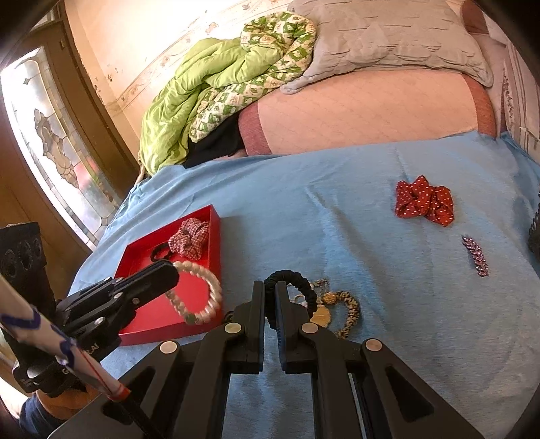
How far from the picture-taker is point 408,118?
1.196ft

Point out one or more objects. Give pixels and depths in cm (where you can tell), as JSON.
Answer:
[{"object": "gold pendant", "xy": [320, 316], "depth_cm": 19.3}, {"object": "black hair tie", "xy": [294, 283]}, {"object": "red tray", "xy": [161, 317], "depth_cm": 26.6}]

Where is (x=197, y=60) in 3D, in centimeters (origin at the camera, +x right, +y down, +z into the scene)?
(-23.5, -59.3, 50.0)

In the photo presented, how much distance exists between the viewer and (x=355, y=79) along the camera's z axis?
1.255 feet

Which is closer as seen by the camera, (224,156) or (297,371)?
(297,371)

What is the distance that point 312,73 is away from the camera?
1.298ft

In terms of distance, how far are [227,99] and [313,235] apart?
49.6 centimetres

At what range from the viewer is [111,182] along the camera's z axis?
944 millimetres

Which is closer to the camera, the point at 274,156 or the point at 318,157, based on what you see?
the point at 318,157

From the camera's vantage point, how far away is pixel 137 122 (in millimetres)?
963

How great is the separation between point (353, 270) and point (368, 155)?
295 mm

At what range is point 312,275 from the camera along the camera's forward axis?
9.40 inches

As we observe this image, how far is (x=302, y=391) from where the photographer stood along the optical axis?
0.145 metres

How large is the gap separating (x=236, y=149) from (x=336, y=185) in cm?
44.0

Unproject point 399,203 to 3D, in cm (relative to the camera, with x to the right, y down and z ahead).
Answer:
(18.2, -4.0, 24.0)

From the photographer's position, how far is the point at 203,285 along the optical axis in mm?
286

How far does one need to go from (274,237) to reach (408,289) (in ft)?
0.653
